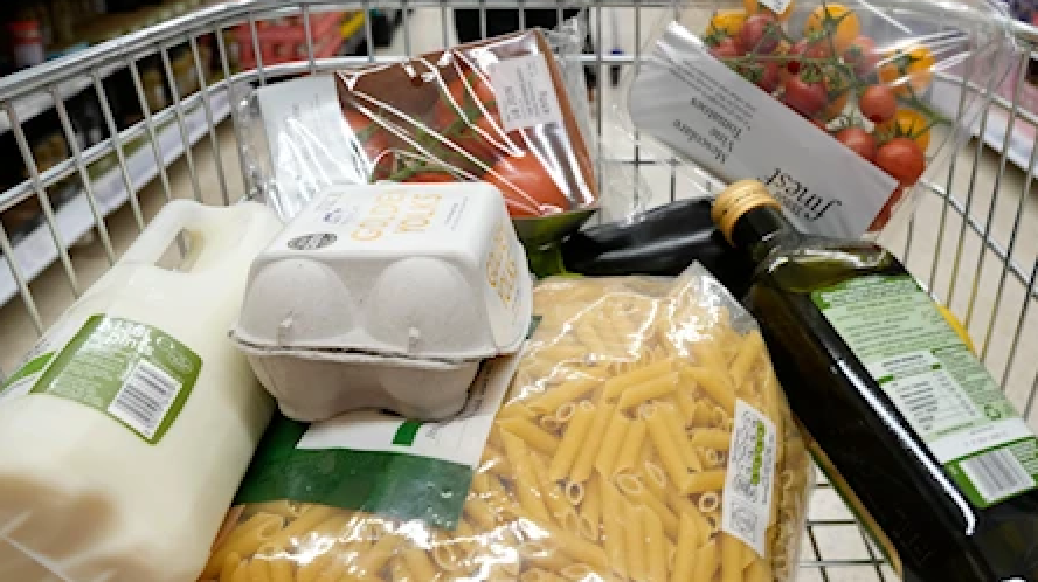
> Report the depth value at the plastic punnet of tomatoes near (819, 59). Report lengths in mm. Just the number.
509
